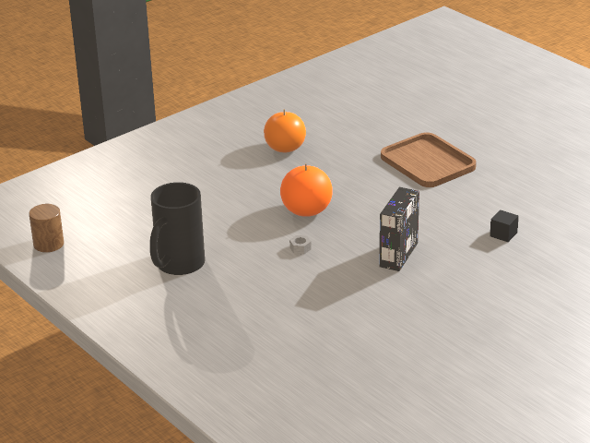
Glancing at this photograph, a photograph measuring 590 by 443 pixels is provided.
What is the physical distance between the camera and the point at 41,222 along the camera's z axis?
6.478 ft

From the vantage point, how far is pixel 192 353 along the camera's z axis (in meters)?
1.804

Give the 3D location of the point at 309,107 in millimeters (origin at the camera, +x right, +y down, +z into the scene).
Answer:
(23, -184, 2338)

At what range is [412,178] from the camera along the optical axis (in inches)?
84.28

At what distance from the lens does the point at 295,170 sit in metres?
2.043

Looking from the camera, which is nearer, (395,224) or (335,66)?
(395,224)

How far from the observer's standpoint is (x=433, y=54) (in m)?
2.487

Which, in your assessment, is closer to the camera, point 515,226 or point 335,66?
point 515,226

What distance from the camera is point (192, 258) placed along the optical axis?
6.369 ft

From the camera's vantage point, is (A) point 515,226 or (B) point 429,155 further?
(B) point 429,155

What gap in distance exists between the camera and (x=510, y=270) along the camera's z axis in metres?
1.941

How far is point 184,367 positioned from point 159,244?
218 millimetres

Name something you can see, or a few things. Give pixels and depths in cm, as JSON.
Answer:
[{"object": "tray", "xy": [428, 160], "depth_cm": 218.4}, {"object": "nut", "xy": [300, 245], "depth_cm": 197.9}]

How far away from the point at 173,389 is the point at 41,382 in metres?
1.037

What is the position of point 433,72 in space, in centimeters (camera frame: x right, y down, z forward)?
(23.3, -25.0, 243.2)

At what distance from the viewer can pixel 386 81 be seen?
2407mm

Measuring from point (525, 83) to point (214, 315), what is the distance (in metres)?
0.791

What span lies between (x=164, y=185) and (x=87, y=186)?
244mm
